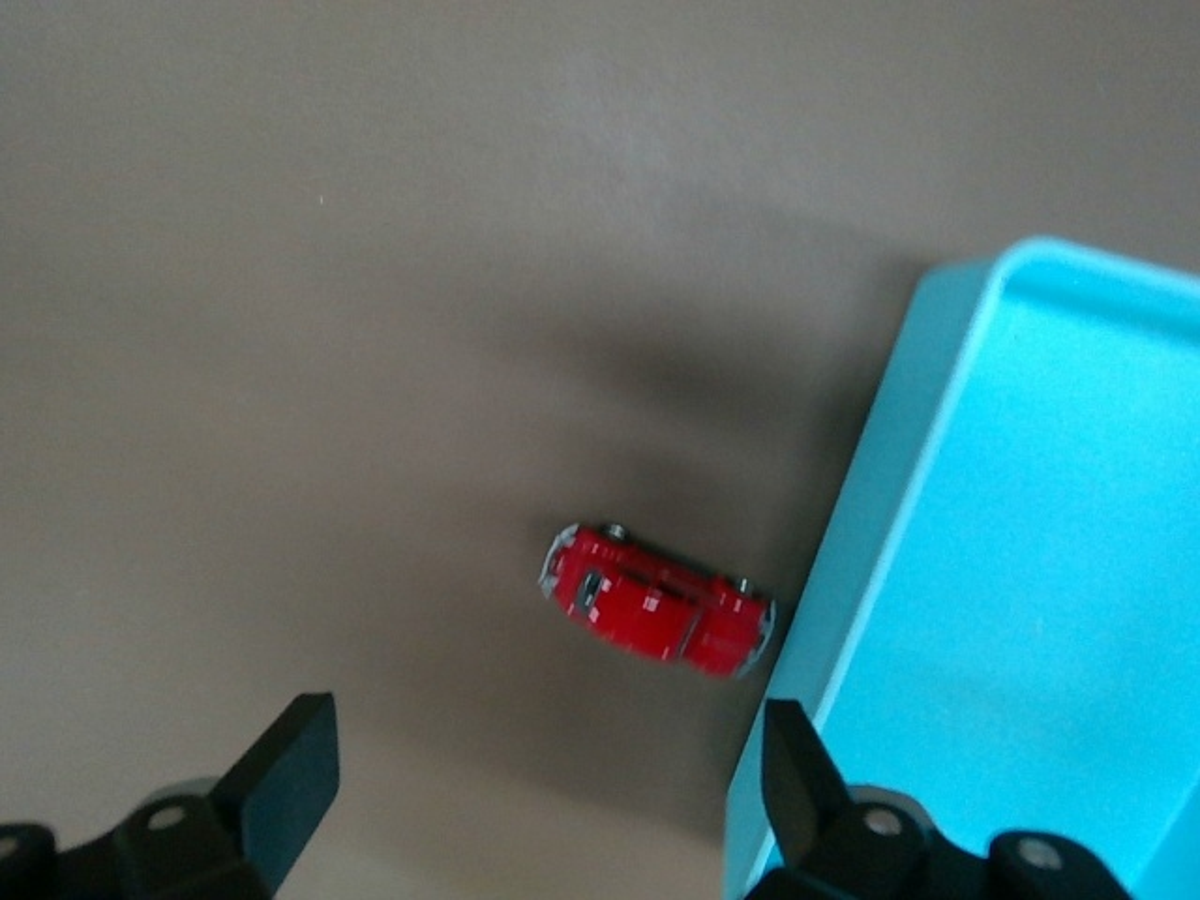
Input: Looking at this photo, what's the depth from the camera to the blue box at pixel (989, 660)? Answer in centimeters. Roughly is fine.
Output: That's 36 cm.
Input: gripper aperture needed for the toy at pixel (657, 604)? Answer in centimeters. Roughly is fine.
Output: Probably around 5 cm.
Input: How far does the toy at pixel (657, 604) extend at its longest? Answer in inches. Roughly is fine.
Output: Best guess, 4 in.
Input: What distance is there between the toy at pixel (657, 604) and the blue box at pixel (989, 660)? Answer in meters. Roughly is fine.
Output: Straight line: 0.18 m.
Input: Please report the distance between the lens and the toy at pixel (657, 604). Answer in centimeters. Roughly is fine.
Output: Close to 33 cm.
